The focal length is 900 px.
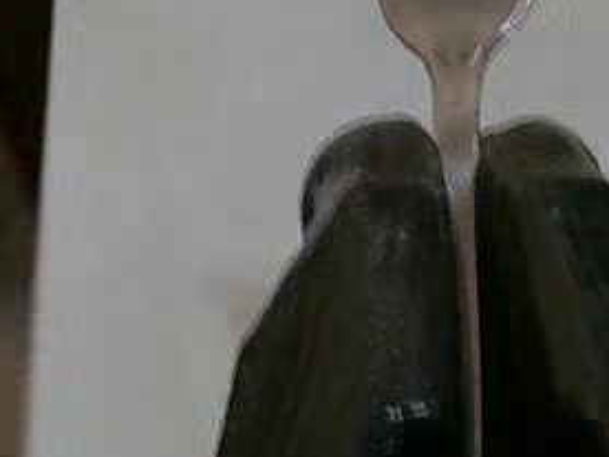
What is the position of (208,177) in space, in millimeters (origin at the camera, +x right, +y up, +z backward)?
(-24, 13, -228)

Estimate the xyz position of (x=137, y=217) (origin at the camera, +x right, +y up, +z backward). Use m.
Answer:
(-0.040, 0.003, -0.219)

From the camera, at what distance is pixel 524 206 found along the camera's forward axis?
0.075 metres

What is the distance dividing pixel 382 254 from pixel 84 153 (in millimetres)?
186

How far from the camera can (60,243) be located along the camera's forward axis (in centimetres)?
21.5

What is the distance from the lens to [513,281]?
0.071 m

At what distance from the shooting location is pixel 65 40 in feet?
0.973

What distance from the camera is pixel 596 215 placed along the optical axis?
0.072 meters

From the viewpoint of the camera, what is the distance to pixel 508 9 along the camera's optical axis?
10.8 centimetres

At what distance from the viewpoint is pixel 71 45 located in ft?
0.967

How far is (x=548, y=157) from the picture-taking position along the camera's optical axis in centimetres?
8.3

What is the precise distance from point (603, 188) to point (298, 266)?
0.088ft

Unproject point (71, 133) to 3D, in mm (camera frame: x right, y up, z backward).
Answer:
(-64, 27, -252)

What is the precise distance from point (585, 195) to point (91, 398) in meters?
0.126

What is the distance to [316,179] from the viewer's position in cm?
9.5
